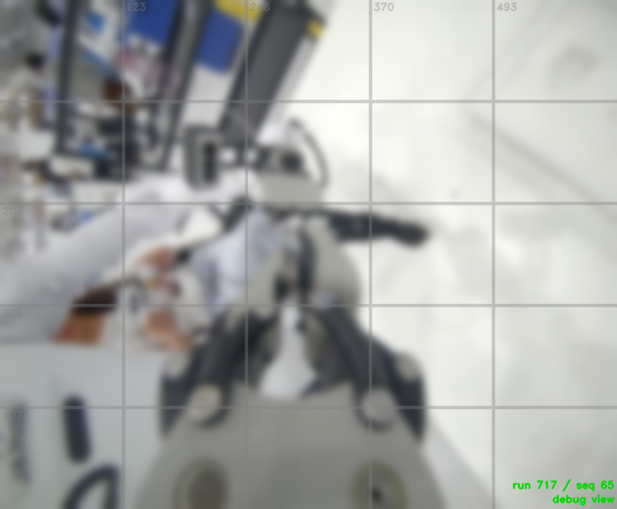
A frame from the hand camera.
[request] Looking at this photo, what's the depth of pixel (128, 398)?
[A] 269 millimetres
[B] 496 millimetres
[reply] [A] 269 millimetres
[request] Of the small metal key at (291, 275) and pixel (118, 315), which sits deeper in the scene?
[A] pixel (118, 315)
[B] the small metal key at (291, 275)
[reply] [A] pixel (118, 315)
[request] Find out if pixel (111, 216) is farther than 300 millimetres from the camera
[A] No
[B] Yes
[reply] [B] Yes
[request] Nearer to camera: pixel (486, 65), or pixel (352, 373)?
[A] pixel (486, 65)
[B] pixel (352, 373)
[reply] [B] pixel (352, 373)
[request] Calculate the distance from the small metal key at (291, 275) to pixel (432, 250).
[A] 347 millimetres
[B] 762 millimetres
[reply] [A] 347 millimetres
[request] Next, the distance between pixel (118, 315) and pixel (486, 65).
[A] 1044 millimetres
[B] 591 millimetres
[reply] [A] 1044 millimetres
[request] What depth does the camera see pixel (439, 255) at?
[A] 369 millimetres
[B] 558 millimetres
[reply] [A] 369 millimetres
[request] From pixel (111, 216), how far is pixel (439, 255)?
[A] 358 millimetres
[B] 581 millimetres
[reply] [B] 581 millimetres
